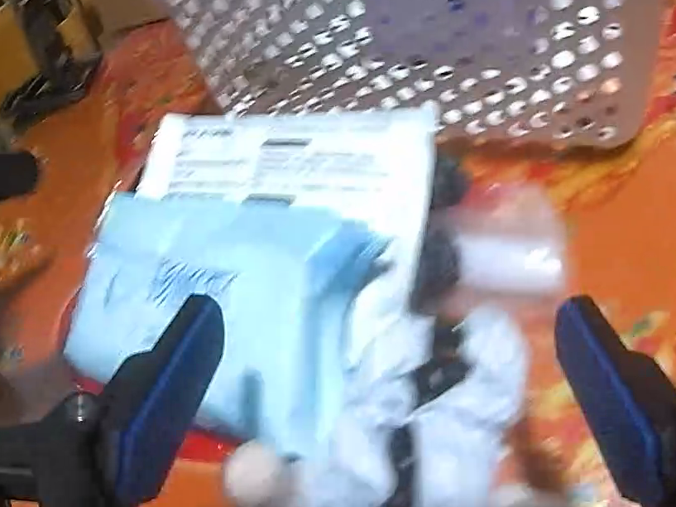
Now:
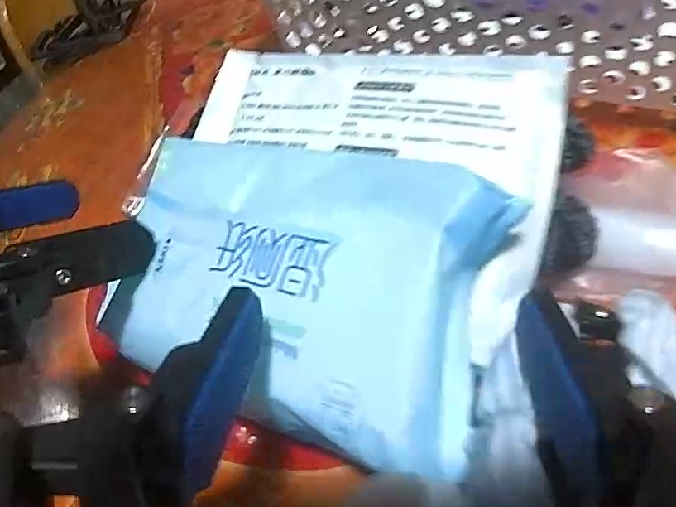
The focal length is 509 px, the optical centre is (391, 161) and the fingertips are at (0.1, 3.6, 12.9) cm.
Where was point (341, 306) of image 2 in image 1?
[239, 324]
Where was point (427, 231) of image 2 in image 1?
[295, 264]
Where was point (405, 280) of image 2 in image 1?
[282, 303]
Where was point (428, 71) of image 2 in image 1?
[322, 128]
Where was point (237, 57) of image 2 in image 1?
[172, 121]
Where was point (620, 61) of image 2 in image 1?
[499, 104]
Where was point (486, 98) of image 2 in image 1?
[367, 149]
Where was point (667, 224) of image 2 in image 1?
[531, 247]
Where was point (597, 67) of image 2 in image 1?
[480, 111]
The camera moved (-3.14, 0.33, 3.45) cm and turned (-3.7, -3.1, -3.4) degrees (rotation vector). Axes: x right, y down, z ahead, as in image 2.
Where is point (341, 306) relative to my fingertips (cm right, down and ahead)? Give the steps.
Same point in image 1: (239, 324)
Lens distortion: too large to triangulate
Depth by eye ≈ 12.4 cm
Right of the camera = (x - centre x) × depth / focal length = (341 - 391) × 12.4 / 509 = -1.2 cm
Down from the camera = (y - centre y) × depth / focal length = (306 - 161) × 12.4 / 509 = 3.5 cm
From the fingertips = (right, down, depth) - fingertips = (-1.2, 3.5, 12.4) - (0.1, 3.6, 12.9) = (-1.3, -0.1, -0.5) cm
Between the fingers? yes
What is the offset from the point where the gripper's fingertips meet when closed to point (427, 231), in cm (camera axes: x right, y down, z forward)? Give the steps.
Same point in image 1: (295, 264)
Lens distortion: small
Without the rotation = (295, 264) rotated by (3.7, 3.1, 3.4) degrees = (319, 225)
Shift in x = 319 - 427 = -108 px
Pixels from centre = 319 - 391 = -72 px
Depth = (focal length × move right - pixels from centre × move ahead) / shift = (509 × (-3.14) - (-72) × 3.45) / (-108) = (-1598.26 - (-248.4)) / (-108) = -1349.86 / (-108) = 12.5 cm
Right of the camera = (x - centre x) × depth / focal length = (427 - 391) × 12.5 / 509 = 0.9 cm
Down from the camera = (y - centre y) × depth / focal length = (231 - 161) × 12.5 / 509 = 1.7 cm
From the fingertips = (right, down, depth) - fingertips = (0.9, 1.7, 12.5) - (0.1, 3.6, 12.9) = (0.8, -1.9, -0.4) cm
Between the fingers? no
